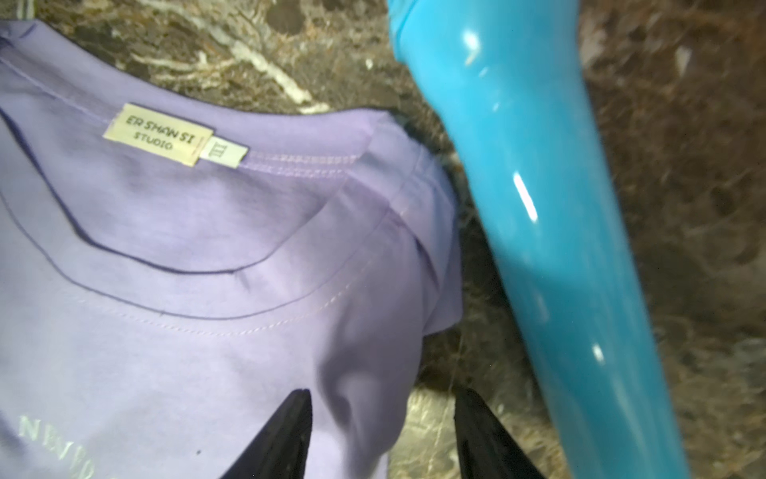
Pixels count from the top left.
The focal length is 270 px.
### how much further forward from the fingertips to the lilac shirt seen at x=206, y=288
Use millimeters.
Estimated 24 millimeters.

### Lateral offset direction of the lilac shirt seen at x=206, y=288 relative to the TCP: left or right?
Left, no doubt.

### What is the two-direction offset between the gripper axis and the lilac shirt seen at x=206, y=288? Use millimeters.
It's 68 millimeters left and 27 millimeters up.

